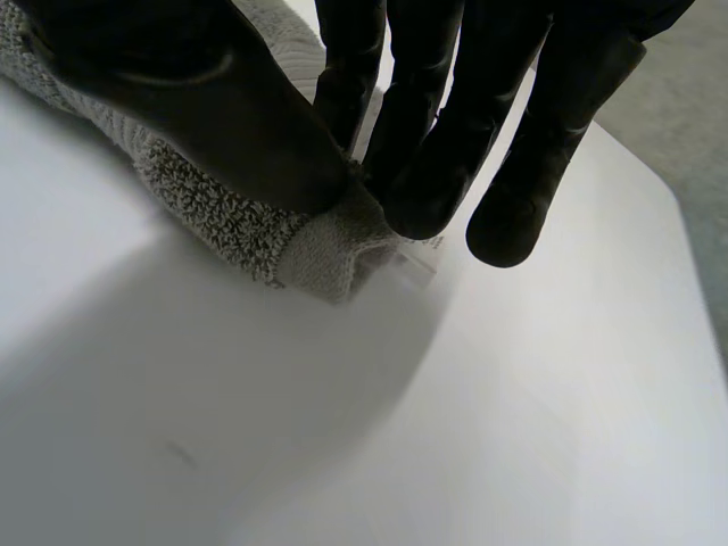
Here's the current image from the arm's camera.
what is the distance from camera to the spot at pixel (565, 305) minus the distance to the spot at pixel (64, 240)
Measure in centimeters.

Something like 13.0cm.

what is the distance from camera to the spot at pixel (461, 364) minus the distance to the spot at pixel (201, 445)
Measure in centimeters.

Something like 6.4cm.

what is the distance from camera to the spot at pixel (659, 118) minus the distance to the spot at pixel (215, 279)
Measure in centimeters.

Something like 43.8cm.

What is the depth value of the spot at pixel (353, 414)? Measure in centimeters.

Estimated at 13.5cm.

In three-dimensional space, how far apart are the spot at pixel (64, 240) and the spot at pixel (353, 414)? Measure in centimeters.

Just about 9.3cm.

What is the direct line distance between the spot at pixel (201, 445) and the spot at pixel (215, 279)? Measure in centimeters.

I'd say 4.7cm.

